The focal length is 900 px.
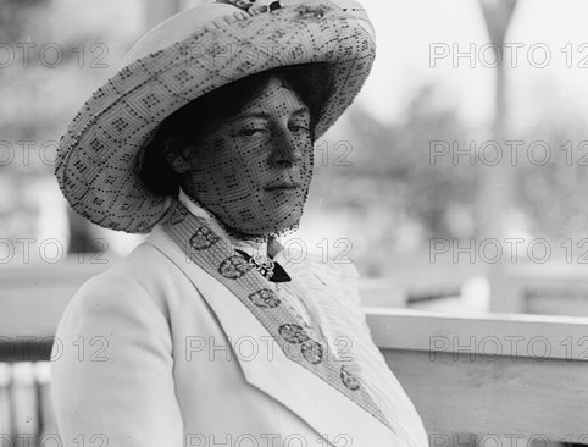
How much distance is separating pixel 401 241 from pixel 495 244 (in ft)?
13.6

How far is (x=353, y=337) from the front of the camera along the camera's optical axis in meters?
1.32

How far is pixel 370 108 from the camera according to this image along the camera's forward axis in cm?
804

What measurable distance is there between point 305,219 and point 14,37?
50.0 inches

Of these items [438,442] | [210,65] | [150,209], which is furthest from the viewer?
[438,442]

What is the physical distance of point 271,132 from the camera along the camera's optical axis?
1121mm

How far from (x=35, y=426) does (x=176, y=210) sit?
4.92 feet

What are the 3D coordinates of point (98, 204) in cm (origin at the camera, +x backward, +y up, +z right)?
(-118, 2, -26)

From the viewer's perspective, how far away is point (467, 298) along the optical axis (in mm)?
5267

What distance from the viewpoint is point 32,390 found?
92.0 inches

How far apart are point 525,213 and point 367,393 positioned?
17.3 ft

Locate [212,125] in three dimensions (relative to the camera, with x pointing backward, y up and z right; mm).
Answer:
(-1123, 122, -101)

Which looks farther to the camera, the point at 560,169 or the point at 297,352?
the point at 560,169

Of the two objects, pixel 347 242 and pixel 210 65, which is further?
pixel 347 242

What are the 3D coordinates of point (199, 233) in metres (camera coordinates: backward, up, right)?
(-1.18, -0.01, -0.12)

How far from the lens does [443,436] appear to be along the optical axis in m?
1.75

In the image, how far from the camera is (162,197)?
1.26 metres

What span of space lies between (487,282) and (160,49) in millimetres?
2901

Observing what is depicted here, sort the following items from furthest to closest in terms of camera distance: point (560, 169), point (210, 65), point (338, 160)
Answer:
point (560, 169) → point (338, 160) → point (210, 65)

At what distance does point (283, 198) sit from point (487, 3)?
257 centimetres

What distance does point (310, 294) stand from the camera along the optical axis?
131 centimetres

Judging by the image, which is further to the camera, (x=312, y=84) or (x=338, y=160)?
(x=338, y=160)

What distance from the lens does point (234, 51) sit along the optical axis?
1.03m
